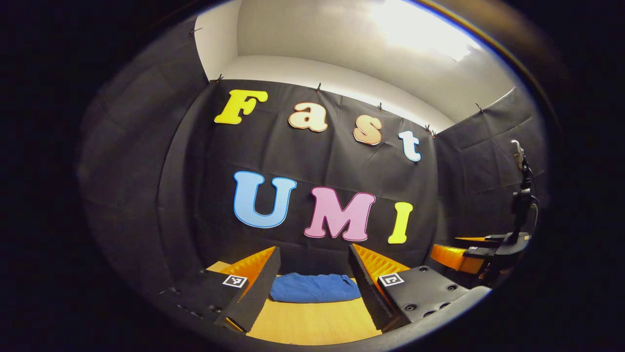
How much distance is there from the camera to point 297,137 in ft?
2.743

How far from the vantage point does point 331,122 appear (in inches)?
34.60

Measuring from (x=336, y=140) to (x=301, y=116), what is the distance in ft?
0.881

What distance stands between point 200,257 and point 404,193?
134.7 cm

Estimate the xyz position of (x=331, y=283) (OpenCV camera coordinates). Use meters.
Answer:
(0.097, 0.615, 0.646)

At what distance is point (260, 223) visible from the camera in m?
0.741

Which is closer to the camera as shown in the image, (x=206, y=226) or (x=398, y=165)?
(x=206, y=226)

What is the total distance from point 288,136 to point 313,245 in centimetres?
69.0

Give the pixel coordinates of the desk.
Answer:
[312, 322]

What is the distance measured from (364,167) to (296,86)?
2.544 ft

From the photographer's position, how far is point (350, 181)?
2.757ft

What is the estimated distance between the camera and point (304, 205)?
0.789 m

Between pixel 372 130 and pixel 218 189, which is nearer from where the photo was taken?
pixel 218 189

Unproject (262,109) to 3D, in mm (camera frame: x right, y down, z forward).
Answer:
(-309, -494, 833)

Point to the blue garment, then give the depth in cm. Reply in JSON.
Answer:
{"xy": [315, 287], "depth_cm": 60.4}

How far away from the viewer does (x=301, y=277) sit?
0.700 m

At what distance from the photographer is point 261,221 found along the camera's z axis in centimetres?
74.3

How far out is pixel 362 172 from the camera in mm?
855
